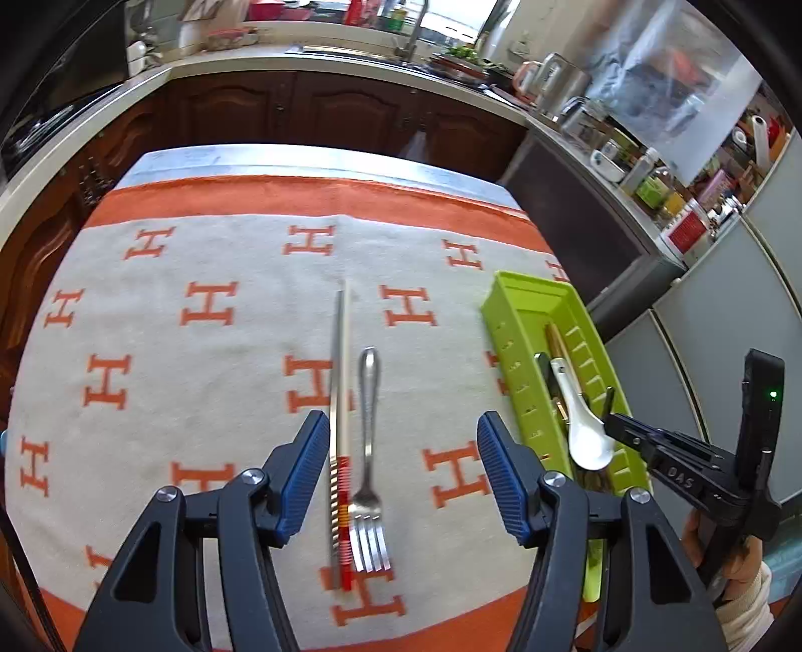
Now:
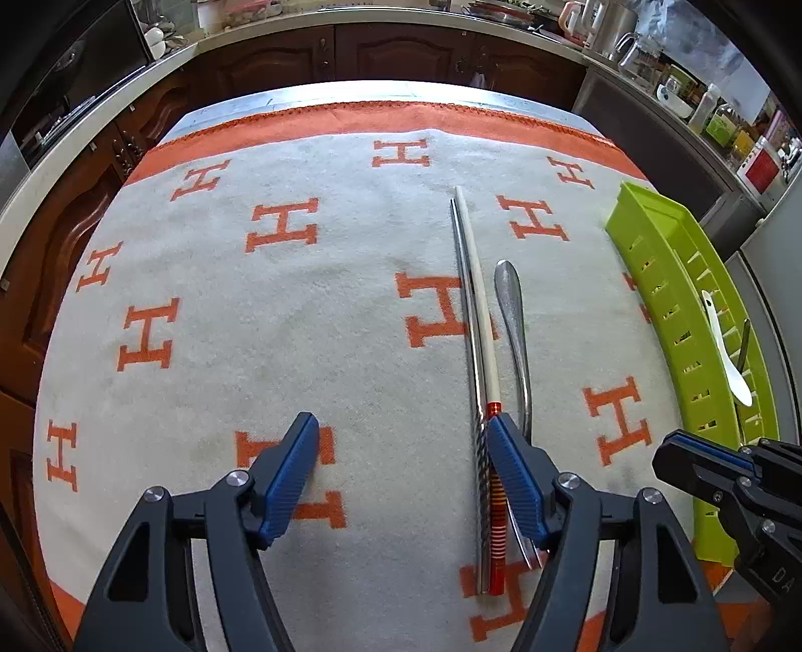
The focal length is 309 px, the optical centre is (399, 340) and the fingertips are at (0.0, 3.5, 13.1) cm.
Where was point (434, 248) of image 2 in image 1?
[316, 335]
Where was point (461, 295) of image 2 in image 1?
[330, 376]
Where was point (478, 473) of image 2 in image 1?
[330, 503]
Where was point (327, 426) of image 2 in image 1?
[229, 463]
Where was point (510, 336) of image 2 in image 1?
[363, 409]
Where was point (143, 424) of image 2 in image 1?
[105, 450]
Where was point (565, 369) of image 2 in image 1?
[408, 435]
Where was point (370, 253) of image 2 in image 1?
[268, 337]
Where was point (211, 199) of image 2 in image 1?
[156, 267]
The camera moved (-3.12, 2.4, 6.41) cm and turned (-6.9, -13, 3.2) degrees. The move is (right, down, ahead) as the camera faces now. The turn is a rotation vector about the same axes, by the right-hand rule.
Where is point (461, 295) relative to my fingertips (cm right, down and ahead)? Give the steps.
Same point in image 1: (330, 376)
Lens distortion: small
Without the rotation = (330, 376) rotated by (6.9, 13, -3.2) degrees = (403, 340)
Shift in x = 403 − 461 = -58 px
Pixels from centre = 403 − 399 = 4 px
Depth = (focal length × move right − pixels from centre × move ahead) / shift = (309 × (-3.12) − 4 × 6.41) / (-58) = (-964.08 − 25.64) / (-58) = -989.72 / (-58) = 17.1 cm
Right of the camera = (x − centre x) × depth / focal length = (461 − 399) × 17.1 / 309 = 3.4 cm
Down from the camera = (y − centre y) × depth / focal length = (295 − 340) × 17.1 / 309 = -2.5 cm
Offset = (right, down, depth) − fingertips = (3.4, -2.5, 17.1) − (0.0, 3.5, 13.1) = (3.4, -6.0, 4.0) cm
Would the fingertips close on that exact spot? no
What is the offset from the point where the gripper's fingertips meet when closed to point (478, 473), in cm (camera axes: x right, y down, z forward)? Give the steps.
Same point in image 1: (330, 503)
Lens distortion: too large to triangulate
Estimated depth ≈ 12.1 cm
Right of the camera ≈ 3.4 cm
Down from the camera ≈ 5.7 cm
Offset = (right, down, depth) − fingertips = (3.4, 5.7, 12.1) − (0.0, 3.5, 13.1) = (3.4, 2.2, -1.0) cm
Would the fingertips close on that exact spot? no
